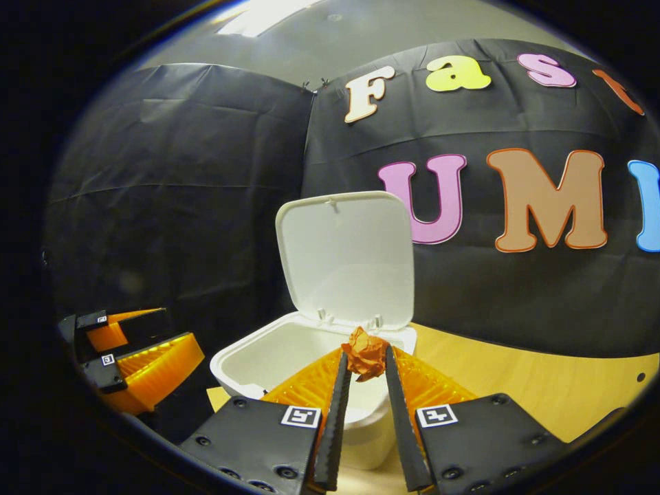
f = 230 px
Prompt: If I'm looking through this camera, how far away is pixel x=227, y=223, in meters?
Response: ~0.987 meters

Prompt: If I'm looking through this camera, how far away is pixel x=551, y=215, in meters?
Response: ~0.354 meters

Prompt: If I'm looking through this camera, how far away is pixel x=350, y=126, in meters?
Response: ~0.858 meters

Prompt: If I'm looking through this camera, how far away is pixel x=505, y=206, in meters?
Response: ~0.458 meters

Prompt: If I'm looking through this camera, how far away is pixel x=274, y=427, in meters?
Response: ~0.053 meters

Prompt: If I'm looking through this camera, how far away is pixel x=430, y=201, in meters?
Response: ~0.641 meters

